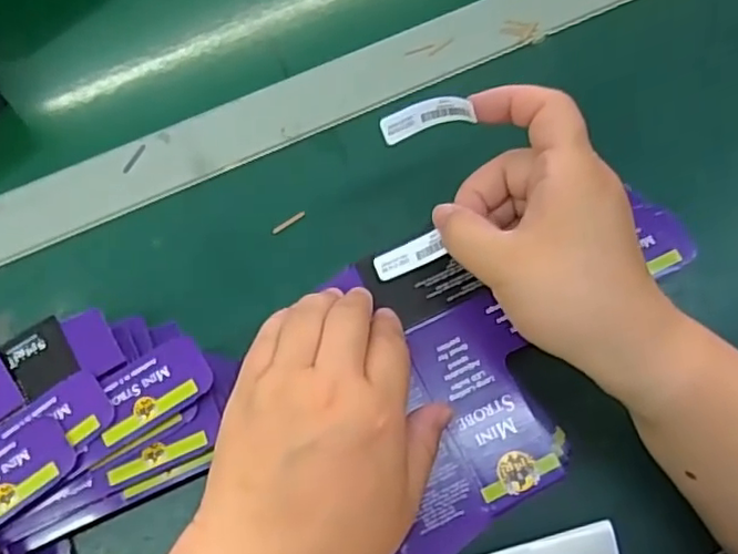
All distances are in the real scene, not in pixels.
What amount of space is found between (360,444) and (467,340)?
0.097 meters

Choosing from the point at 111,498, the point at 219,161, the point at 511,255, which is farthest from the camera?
the point at 219,161

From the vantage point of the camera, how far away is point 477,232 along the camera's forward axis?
11.70 inches

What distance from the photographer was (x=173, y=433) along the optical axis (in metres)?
0.320

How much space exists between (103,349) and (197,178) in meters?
0.121

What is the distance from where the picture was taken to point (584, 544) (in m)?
0.314

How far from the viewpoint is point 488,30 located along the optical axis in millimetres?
433

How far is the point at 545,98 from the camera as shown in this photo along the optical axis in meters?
0.297

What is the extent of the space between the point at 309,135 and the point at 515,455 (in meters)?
0.213

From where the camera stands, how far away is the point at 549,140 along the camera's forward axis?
295mm

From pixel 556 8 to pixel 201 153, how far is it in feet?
0.788

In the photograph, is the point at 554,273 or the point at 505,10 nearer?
the point at 554,273

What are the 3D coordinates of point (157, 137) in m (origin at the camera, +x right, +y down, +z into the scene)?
(-0.126, -0.083, 0.410)

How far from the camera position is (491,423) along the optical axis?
32.5 cm

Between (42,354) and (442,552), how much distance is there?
0.687ft

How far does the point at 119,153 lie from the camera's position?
40.7 cm

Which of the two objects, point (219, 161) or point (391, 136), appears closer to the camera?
point (391, 136)

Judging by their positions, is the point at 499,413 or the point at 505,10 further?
the point at 505,10

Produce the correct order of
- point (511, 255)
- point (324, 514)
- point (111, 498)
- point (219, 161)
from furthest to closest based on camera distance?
point (219, 161)
point (111, 498)
point (511, 255)
point (324, 514)

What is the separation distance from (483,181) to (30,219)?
0.254 metres

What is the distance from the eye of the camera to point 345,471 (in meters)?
0.261

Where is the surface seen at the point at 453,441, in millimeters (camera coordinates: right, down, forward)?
(40, 78, 324)

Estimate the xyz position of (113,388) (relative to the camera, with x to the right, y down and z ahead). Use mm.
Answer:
(-118, 51, 317)
